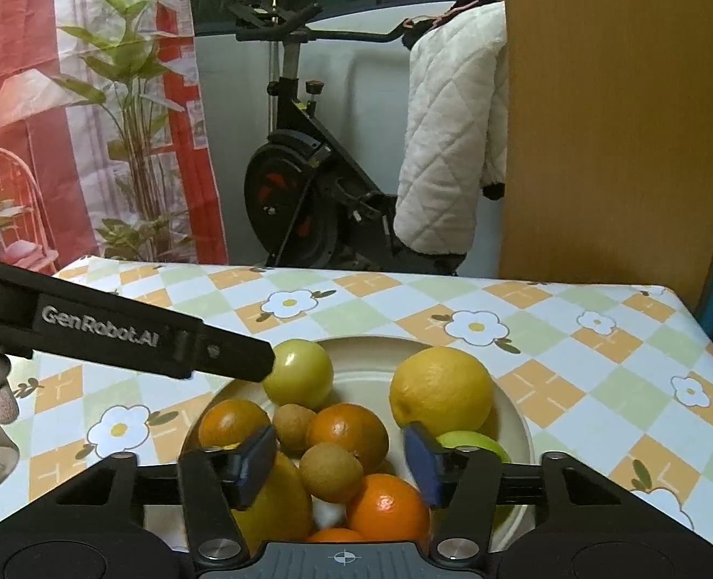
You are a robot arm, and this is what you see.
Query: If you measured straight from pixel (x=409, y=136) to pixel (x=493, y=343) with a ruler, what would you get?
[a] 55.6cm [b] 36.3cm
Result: [a]
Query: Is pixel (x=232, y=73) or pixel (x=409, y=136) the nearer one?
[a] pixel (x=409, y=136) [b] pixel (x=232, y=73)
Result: [a]
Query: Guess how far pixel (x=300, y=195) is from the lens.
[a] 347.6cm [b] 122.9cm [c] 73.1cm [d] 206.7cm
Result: [b]
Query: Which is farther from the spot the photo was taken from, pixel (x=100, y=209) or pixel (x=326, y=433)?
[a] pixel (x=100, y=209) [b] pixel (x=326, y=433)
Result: [a]
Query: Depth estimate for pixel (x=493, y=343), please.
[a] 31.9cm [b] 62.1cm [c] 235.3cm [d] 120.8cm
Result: [a]
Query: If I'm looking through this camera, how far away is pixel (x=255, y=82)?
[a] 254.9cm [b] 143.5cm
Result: [b]
